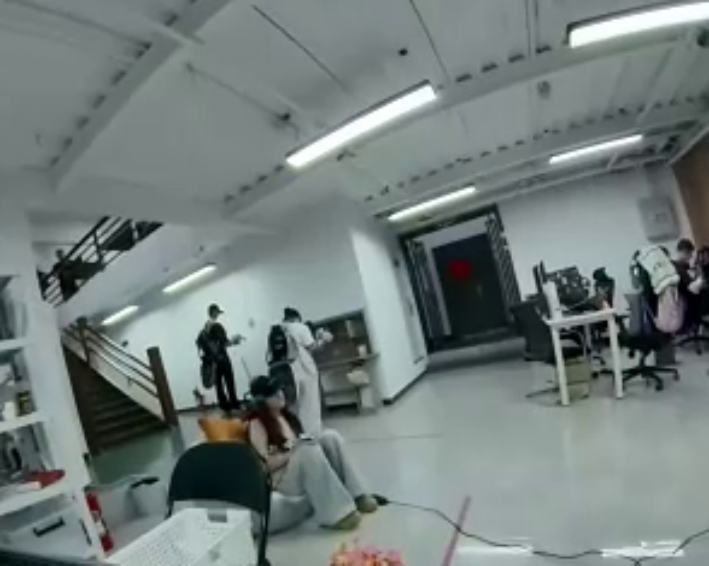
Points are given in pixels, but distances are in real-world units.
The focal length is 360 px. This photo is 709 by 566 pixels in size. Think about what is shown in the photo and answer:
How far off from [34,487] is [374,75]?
360.1 centimetres

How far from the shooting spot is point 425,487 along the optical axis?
2.032 metres

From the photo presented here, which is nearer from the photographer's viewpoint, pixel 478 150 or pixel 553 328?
pixel 553 328

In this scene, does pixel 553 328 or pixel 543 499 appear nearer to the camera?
pixel 543 499

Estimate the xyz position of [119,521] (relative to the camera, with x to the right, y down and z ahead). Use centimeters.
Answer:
(-169.3, 173.0, 191.1)

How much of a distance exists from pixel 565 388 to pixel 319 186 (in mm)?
3443

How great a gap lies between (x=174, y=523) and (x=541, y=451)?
7.604 feet

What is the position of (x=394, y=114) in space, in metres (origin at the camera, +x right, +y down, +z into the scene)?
(0.315, -1.209, 2.715)

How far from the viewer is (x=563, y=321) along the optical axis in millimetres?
3093

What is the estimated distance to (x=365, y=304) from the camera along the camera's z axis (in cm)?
474.0

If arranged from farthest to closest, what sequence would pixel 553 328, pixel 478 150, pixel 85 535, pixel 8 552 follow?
pixel 478 150, pixel 553 328, pixel 85 535, pixel 8 552

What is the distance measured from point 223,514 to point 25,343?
156.4cm

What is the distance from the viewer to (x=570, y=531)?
1.321 metres

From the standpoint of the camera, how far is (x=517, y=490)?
179.8 centimetres

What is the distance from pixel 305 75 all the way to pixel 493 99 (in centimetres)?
202.1

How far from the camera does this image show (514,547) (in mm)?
1289

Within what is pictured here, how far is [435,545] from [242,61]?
2.964 metres

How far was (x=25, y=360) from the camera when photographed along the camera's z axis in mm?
1593

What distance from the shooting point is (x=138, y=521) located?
194.2 cm

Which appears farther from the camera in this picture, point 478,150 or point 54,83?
point 478,150

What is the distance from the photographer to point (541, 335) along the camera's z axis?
11.021 feet

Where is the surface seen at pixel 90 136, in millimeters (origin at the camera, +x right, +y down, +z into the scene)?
(-1637, -1091, 2030)

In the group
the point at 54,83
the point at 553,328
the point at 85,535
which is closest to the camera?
the point at 85,535
